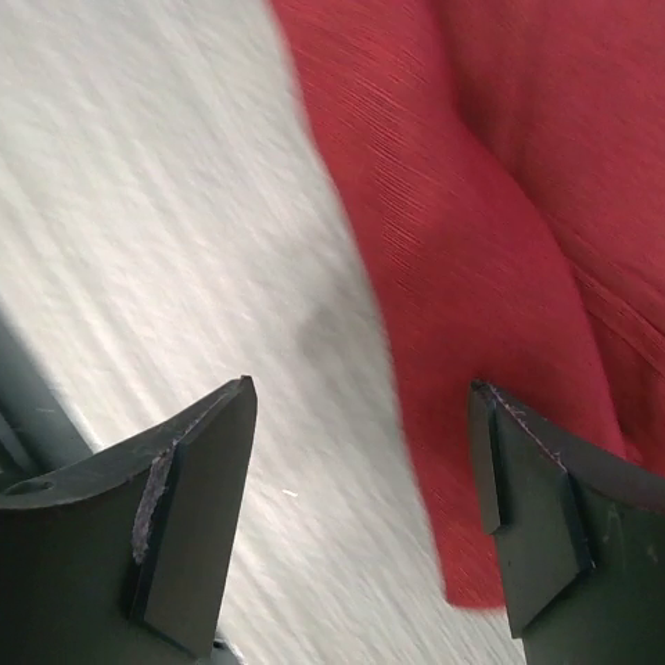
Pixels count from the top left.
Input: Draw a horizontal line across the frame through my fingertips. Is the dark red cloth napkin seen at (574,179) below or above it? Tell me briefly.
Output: In the frame, the dark red cloth napkin seen at (574,179) is above the fingertips.
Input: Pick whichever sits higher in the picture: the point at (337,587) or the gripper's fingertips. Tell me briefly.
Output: The gripper's fingertips are higher in the picture.
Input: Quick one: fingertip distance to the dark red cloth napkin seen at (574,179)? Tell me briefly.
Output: Distance is 9.2 centimetres.
